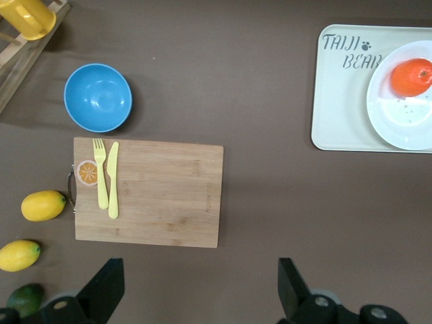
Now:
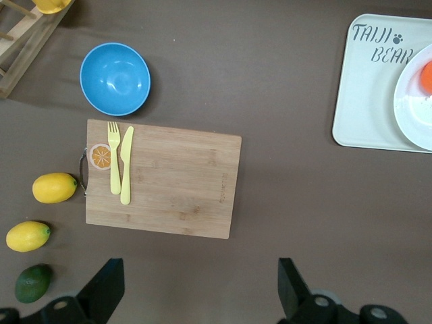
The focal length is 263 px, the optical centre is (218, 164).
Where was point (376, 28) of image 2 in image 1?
[345, 36]
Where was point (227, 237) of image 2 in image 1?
[215, 246]
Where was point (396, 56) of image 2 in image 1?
[366, 62]
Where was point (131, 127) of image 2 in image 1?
[116, 143]
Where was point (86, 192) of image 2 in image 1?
[74, 208]
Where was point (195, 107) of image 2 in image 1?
[177, 120]
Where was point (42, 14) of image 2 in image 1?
[27, 41]
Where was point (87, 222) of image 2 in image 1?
[77, 238]
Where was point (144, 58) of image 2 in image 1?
[125, 76]
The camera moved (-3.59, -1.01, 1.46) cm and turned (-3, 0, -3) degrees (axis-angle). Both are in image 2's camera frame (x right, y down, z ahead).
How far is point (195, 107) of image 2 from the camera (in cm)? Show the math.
Same point in image 1: (177, 120)
Lens distortion: small
Corrected for the turn = (177, 120) rotated by (3, 0, 3) degrees = (179, 104)
Parallax in x = 179 - 195 = -16 px
Pixels from centre = 179 - 218 = -39 px
Depth = (focal length · move right - pixels from centre · move ahead) / parallax = (263 · (-3.59) - (-39) · 1.46) / (-16) = (-944.17 - (-56.94)) / (-16) = -887.23 / (-16) = 55.5 cm
